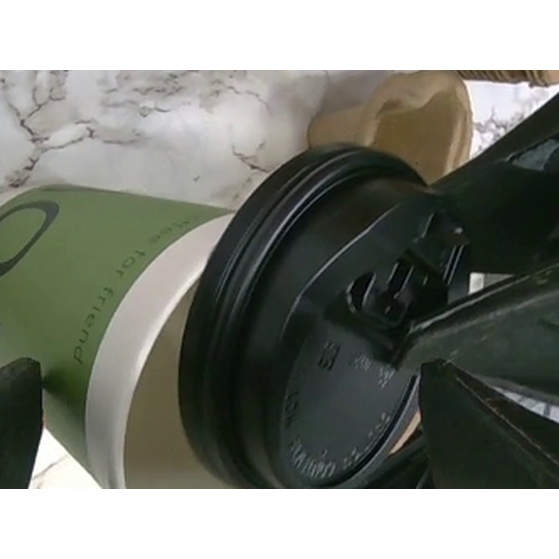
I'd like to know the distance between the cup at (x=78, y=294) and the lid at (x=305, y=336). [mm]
51 millimeters
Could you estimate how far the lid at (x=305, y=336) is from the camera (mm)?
133 millimeters
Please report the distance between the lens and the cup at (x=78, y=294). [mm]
144 millimeters
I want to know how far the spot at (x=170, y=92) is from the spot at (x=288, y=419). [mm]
156 millimeters
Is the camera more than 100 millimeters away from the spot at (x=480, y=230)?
yes
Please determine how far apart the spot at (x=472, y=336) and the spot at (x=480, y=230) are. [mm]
49 millimeters
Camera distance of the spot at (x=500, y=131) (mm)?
482 millimeters
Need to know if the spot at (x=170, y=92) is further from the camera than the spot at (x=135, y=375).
yes
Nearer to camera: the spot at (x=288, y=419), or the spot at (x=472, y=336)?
the spot at (x=288, y=419)
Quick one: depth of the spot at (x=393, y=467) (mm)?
488 millimeters
